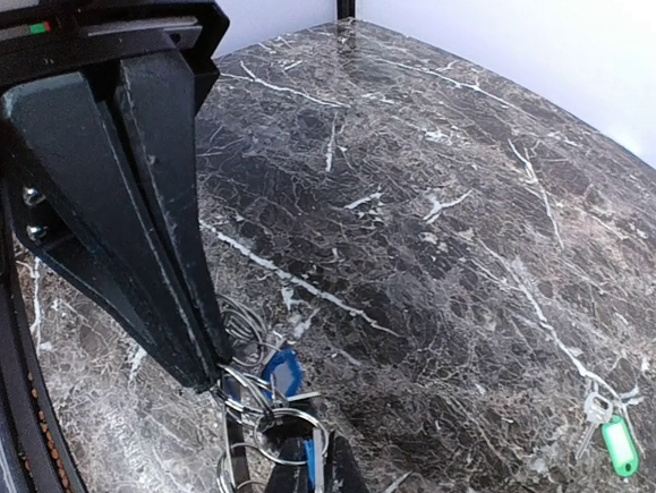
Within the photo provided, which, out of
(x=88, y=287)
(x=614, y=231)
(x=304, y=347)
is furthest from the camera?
(x=614, y=231)

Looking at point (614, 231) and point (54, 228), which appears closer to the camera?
point (54, 228)

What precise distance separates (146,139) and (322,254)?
242 mm

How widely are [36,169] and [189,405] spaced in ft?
0.700

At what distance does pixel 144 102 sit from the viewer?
7.8 cm

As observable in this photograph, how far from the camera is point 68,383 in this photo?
23.6 centimetres

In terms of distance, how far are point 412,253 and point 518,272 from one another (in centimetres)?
9.3

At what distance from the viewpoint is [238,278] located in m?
0.301

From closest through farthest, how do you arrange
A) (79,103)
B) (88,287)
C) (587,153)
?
(79,103) → (88,287) → (587,153)

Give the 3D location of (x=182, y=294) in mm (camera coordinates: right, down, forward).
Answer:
(-33, 11, 85)

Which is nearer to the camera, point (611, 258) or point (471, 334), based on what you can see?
point (471, 334)

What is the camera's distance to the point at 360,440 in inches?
8.68

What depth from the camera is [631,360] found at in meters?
0.242

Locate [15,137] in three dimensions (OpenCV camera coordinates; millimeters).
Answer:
(-61, -22, 57)

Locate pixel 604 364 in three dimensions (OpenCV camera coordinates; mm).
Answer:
(218, 90, 243)

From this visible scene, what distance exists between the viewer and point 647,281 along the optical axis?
0.291 metres

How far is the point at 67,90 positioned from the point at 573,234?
15.62 inches

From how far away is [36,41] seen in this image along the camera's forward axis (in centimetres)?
6.1

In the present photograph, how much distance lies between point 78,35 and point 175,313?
0.070 m

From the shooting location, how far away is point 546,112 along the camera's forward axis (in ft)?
1.569

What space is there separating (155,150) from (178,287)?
0.032 metres

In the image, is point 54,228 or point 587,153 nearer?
point 54,228

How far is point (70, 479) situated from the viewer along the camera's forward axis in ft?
0.628
